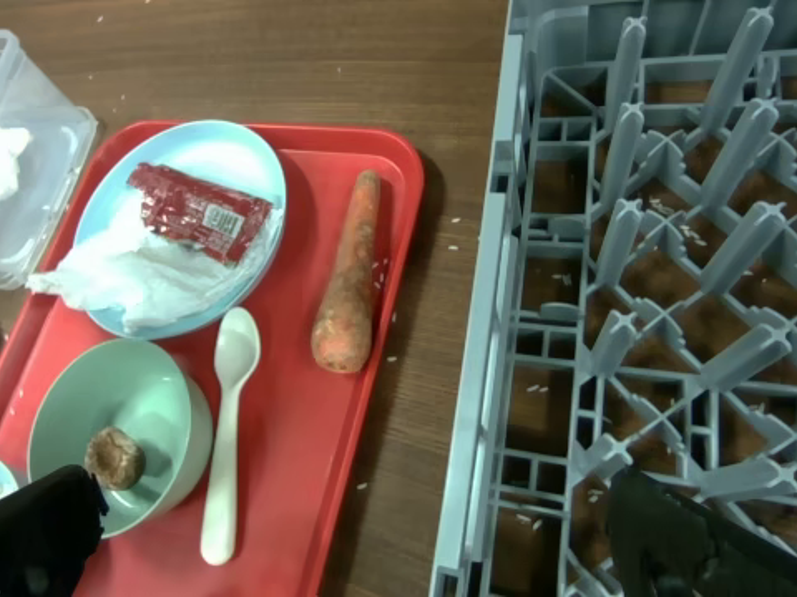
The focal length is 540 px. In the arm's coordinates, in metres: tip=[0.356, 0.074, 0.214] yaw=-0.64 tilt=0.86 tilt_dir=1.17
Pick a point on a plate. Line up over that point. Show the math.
Plate: pixel (210, 148)
Spot straight below the gripper: (437, 509)
Error right in the picture ~ -0.182 m
Error up in the picture ~ 0.276 m
Picture right, in the arm's axes = (cos(yaw), sin(yaw)) = (cos(-0.64), sin(-0.64)) = (0.802, -0.597)
Picture up, in the arm's axes = (-sin(yaw), cos(yaw)) = (0.597, 0.802)
Move = error right * picture right + error up * picture up = -0.182 * (0.802, -0.597) + 0.276 * (0.597, 0.802) = (0.019, 0.330) m
Goal = tip + move = (0.356, 0.074) + (0.019, 0.330) = (0.375, 0.404) m
Length of the move = sqrt(0.019**2 + 0.330**2) = 0.331 m
Lined up before moving (within 0.02 m)? 0.331 >= 0.02, so no
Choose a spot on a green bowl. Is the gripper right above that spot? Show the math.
Green bowl: pixel (125, 388)
Spot straight below the gripper: (437, 509)
Error right in the picture ~ -0.220 m
Error up in the picture ~ 0.078 m
Picture right, in the arm's axes = (cos(yaw), sin(yaw)) = (cos(-0.64), sin(-0.64)) = (0.802, -0.597)
Picture up, in the arm's axes = (-sin(yaw), cos(yaw)) = (0.597, 0.802)
Move = error right * picture right + error up * picture up = -0.220 * (0.802, -0.597) + 0.078 * (0.597, 0.802) = (-0.130, 0.194) m
Goal = tip + move = (0.356, 0.074) + (-0.130, 0.194) = (0.226, 0.268) m
Length of the move = sqrt((-0.130)**2 + 0.194**2) = 0.234 m
Lined up (within 0.02 m)? 0.234 >= 0.02, so no
